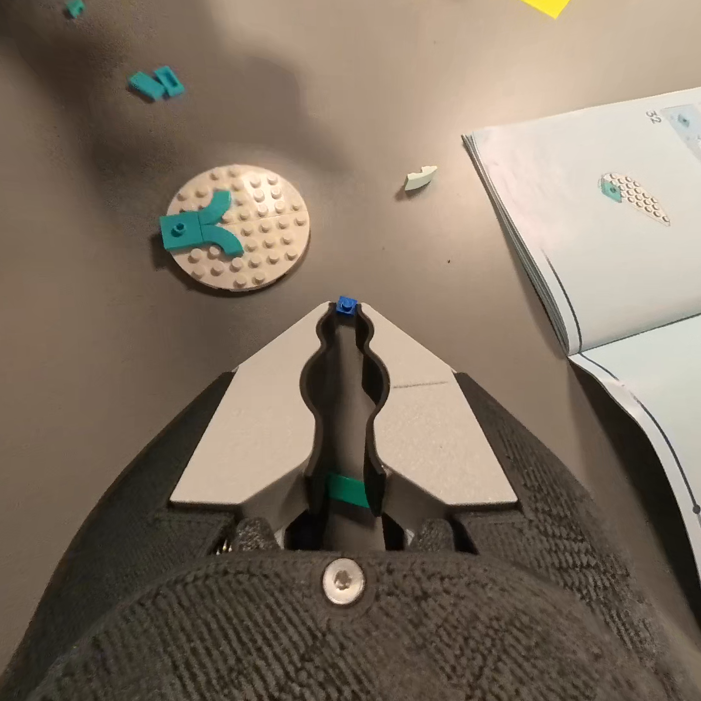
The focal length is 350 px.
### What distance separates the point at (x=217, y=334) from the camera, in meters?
0.147 meters.

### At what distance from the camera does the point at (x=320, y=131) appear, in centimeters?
17.6 centimeters.

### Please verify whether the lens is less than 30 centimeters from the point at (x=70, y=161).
Yes.

